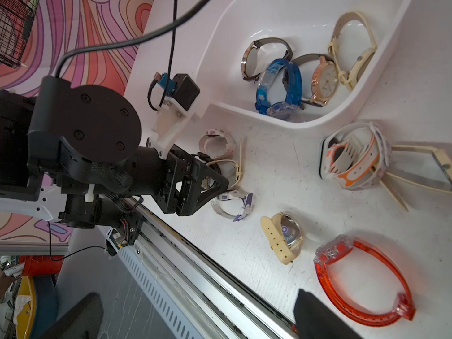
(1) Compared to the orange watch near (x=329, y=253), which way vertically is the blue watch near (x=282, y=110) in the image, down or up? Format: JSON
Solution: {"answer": "up"}
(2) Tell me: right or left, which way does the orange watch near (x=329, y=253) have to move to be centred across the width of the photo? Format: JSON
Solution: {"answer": "left"}
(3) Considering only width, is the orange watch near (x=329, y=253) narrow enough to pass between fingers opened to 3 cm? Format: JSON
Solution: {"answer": false}
